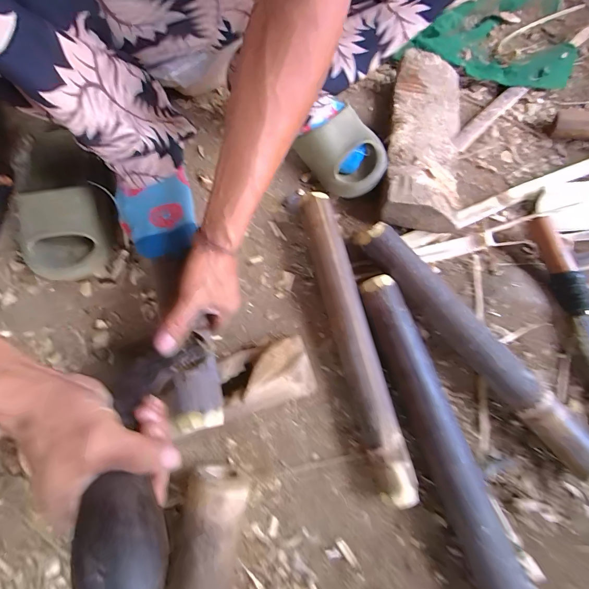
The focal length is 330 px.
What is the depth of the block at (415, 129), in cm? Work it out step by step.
Edge pixels: (436, 55), (418, 229)
Physical size ≈ 26.4 cm
Size in the image = √((436 - 418)² + (229 - 55)²) = 175 px
Distance from the camera = focal length × physical size / size in the image = 330 × 26.4 / 175 = 49.8 cm
